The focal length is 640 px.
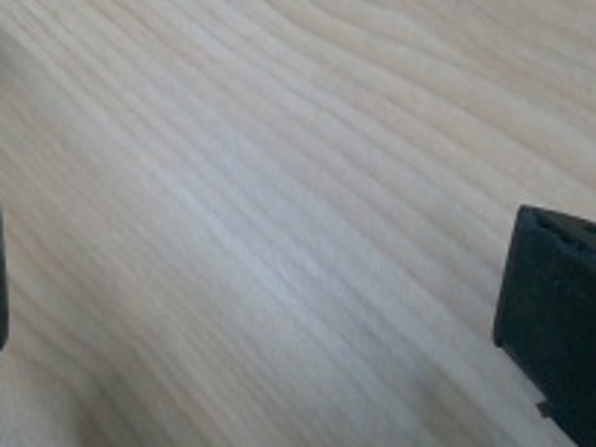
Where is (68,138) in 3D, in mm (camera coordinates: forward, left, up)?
(143, 54, 20)

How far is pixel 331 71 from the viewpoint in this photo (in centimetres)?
15.9

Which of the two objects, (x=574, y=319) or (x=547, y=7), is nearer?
(x=574, y=319)

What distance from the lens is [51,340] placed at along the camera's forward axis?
118mm

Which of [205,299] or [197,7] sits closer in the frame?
[205,299]

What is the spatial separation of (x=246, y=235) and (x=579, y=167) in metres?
0.074

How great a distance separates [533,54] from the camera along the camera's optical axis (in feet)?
0.547

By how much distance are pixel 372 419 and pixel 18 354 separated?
0.067 meters

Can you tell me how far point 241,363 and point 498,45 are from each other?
0.104m

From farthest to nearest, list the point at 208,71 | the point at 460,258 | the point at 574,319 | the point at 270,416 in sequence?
the point at 208,71 → the point at 460,258 → the point at 270,416 → the point at 574,319

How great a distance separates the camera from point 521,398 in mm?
121

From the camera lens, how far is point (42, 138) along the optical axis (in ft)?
0.467

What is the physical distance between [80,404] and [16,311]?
24mm

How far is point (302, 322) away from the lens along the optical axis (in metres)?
0.125

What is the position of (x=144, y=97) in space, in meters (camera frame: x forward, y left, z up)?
(0.151, 0.038, 0.031)

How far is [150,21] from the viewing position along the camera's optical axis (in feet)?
0.540

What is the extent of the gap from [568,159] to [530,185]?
0.039ft

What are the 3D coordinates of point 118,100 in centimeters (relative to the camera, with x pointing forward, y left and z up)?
(15.0, 4.4, 3.0)

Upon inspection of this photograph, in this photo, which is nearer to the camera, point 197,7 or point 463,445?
point 463,445

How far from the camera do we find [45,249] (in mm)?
128

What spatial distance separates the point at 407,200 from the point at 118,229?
0.062 metres

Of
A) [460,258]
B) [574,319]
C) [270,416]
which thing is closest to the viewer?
[574,319]

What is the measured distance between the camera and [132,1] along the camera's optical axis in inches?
6.64
